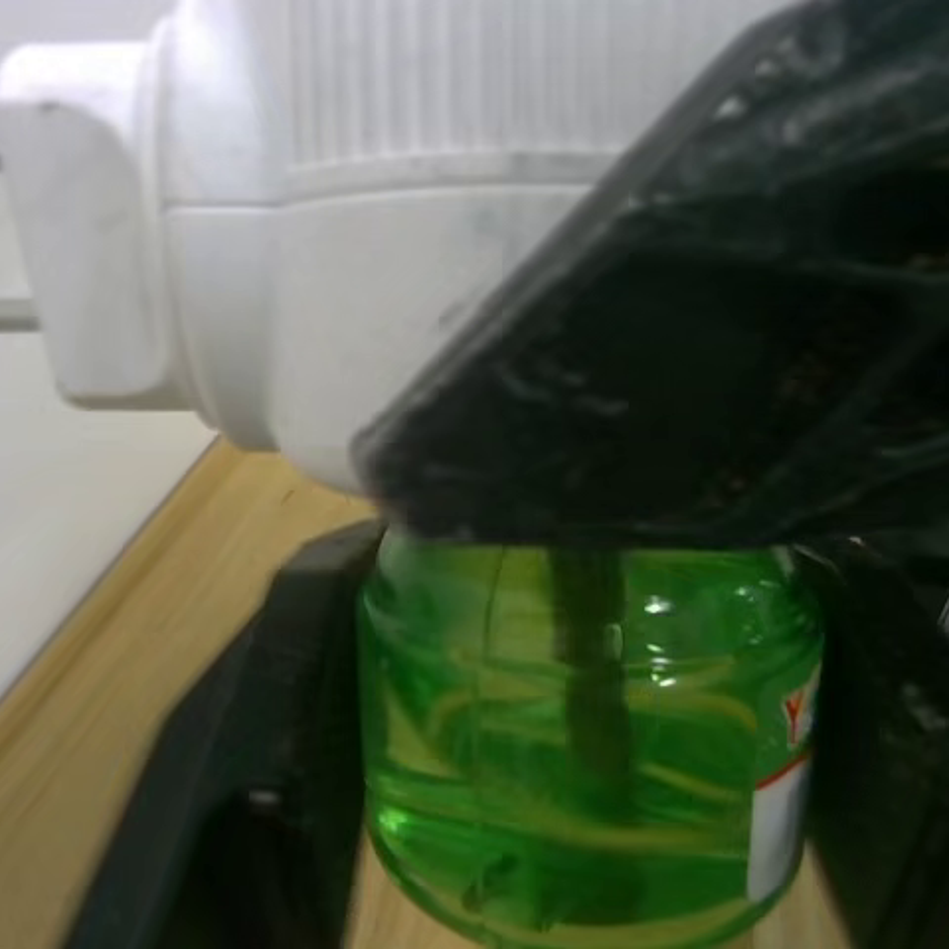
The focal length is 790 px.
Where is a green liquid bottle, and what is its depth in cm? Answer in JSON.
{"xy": [538, 752], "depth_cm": 6.3}
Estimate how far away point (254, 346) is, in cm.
5.6
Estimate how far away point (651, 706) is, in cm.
6.2
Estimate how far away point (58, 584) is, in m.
0.26
